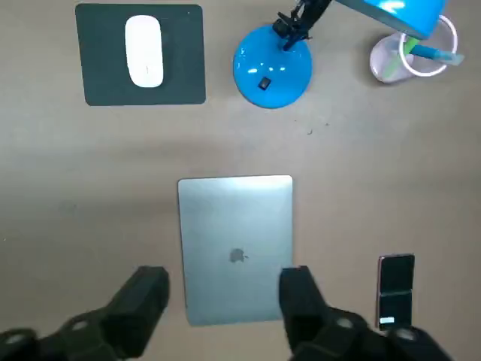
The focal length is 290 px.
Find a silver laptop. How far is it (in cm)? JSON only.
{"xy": [236, 218], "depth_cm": 55.7}
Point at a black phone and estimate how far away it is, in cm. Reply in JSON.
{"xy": [396, 267], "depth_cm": 59.9}
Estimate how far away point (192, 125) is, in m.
0.523
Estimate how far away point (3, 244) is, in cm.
53.6
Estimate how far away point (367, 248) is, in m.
0.590
